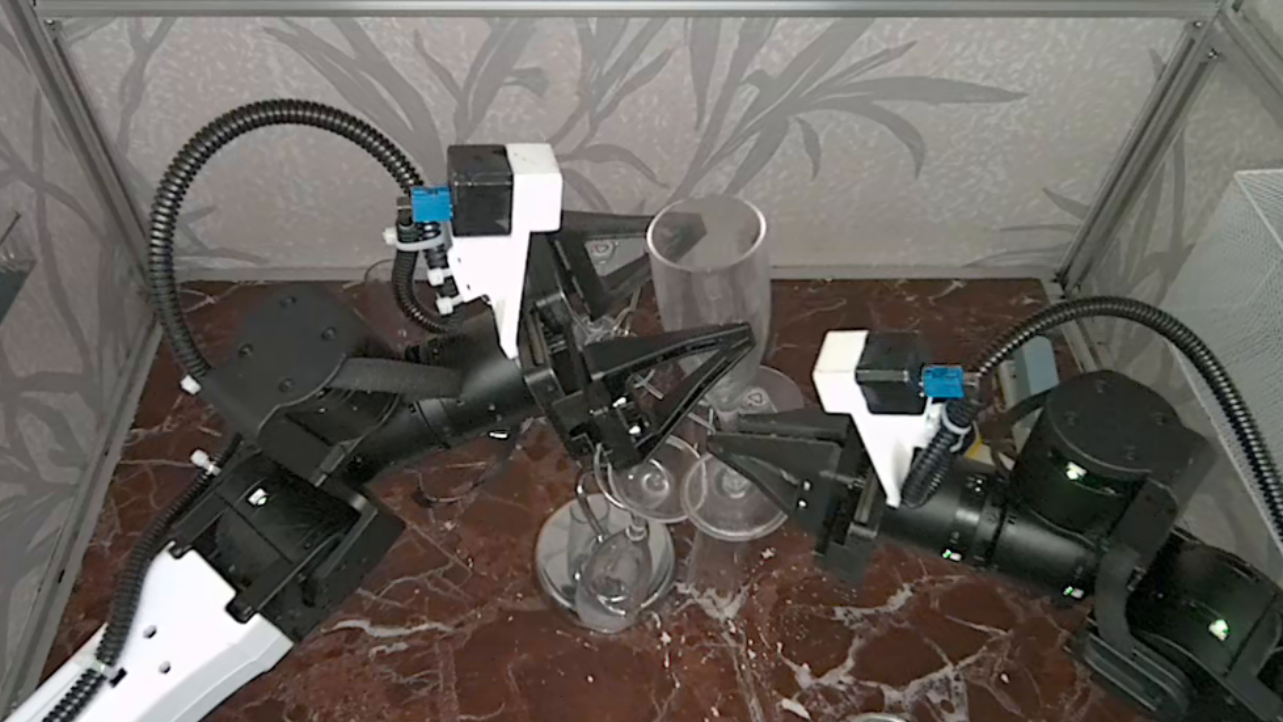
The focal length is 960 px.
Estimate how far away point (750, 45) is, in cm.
103.6
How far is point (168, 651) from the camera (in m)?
0.42
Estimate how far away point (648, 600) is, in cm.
94.0
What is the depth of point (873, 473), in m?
0.48
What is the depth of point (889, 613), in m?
0.95
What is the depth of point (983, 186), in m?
1.19
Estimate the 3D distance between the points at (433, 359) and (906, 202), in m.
0.91
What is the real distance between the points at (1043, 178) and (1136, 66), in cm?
16.2
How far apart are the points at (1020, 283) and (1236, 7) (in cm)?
38.7
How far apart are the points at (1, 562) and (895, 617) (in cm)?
87.7
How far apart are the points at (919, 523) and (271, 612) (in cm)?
32.2
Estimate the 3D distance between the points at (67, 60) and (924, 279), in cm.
103.6
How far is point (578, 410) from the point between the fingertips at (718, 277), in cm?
9.9
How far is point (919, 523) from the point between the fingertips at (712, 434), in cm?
12.2
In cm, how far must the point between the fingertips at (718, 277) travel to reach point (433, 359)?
14.4
